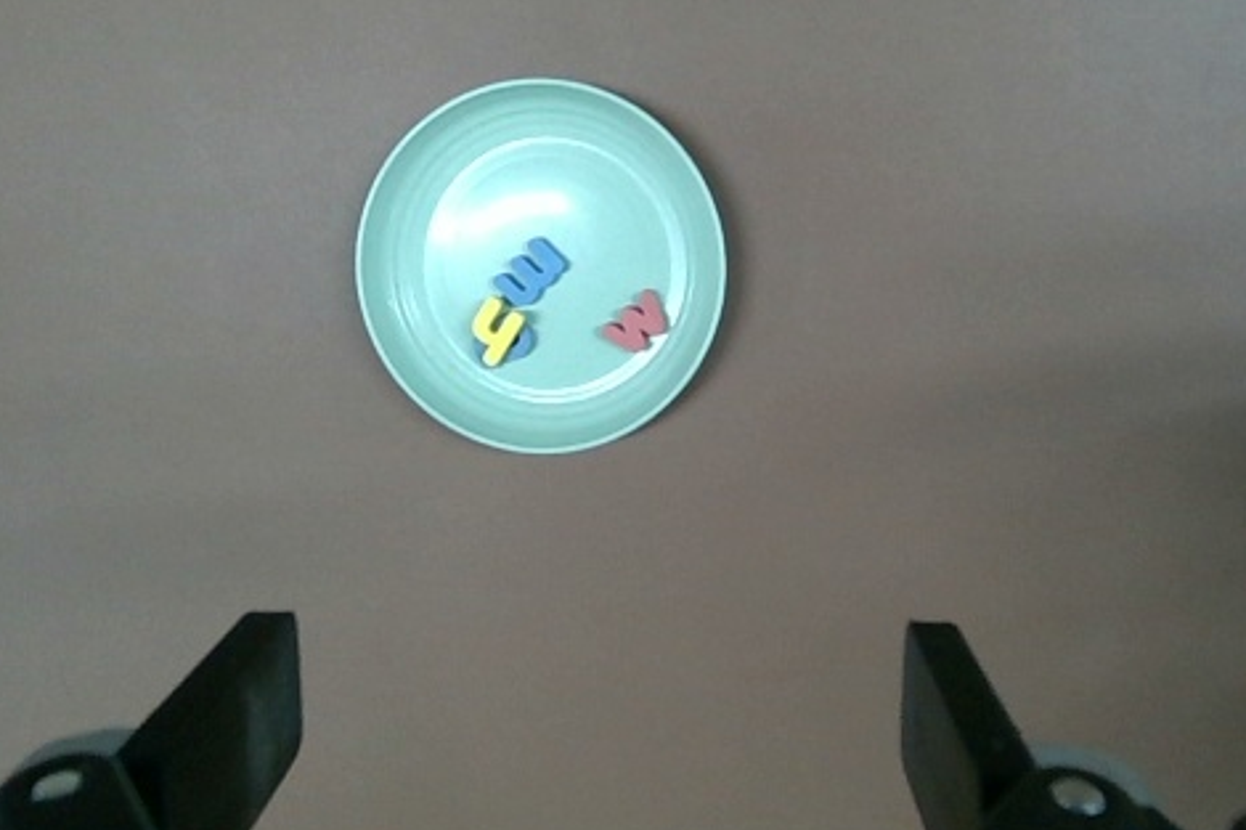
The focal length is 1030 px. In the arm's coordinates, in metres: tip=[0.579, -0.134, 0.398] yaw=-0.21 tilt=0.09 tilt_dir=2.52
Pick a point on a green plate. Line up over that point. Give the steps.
Green plate: pixel (417, 178)
Going straight down, the gripper lands at: (712, 358)
Gap right in the image ≈ -0.158 m
Gap up in the image ≈ 0.101 m
Image right, in the arm's axes = (cos(yaw), sin(yaw)) = (cos(-0.21), sin(-0.21)) = (0.978, -0.208)
Image up, in the arm's axes = (-sin(yaw), cos(yaw)) = (0.208, 0.978)
Move = gap right · image right + gap up · image up = -0.158 · (0.978, -0.208) + 0.101 · (0.208, 0.978) = (-0.134, 0.132) m
Target = tip + move = (0.579, -0.134) + (-0.134, 0.132) = (0.445, -0.002) m
Length of the move = √((-0.134)² + 0.132²) = 0.188 m
Lined up before the move (within 0.02 m)? 0.188 ≥ 0.02, so no
